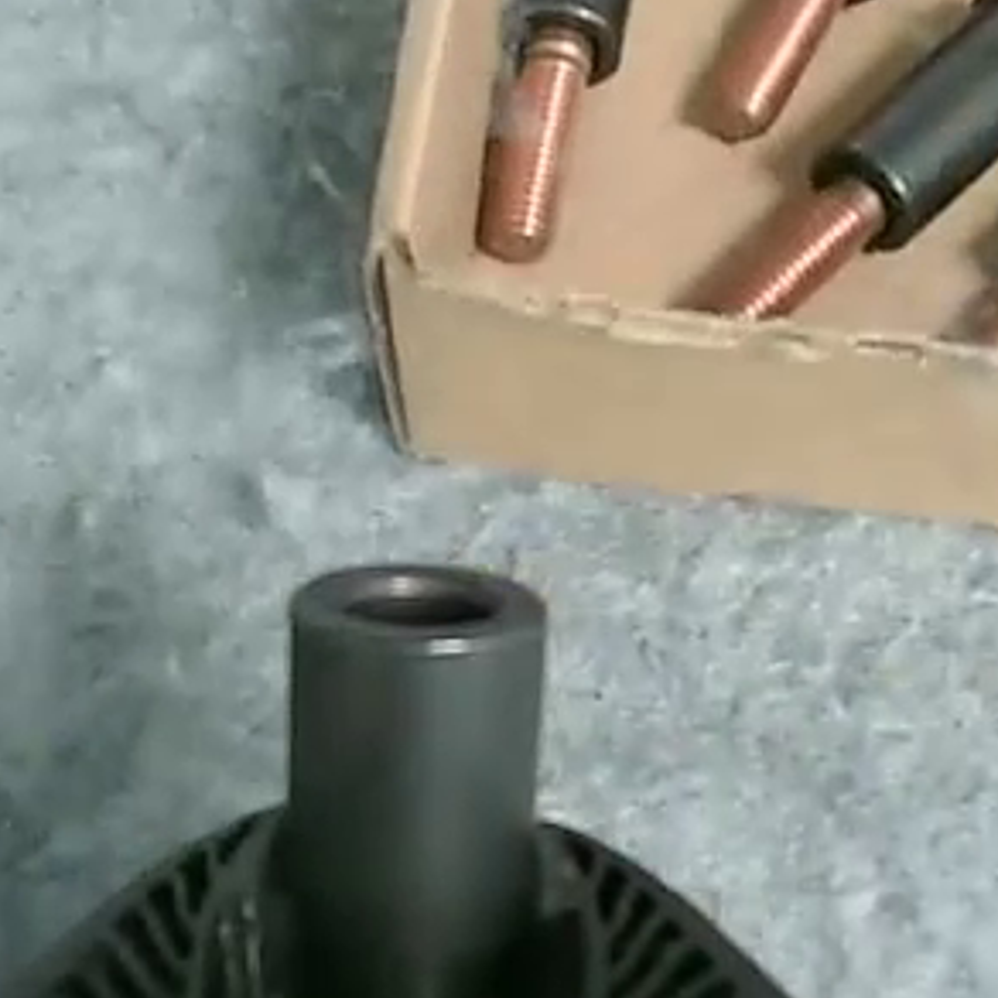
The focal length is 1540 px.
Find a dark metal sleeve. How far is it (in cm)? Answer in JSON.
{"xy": [405, 852], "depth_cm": 10.8}
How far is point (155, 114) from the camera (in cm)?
22.4
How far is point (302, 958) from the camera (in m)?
0.114
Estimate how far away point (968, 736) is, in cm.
18.9
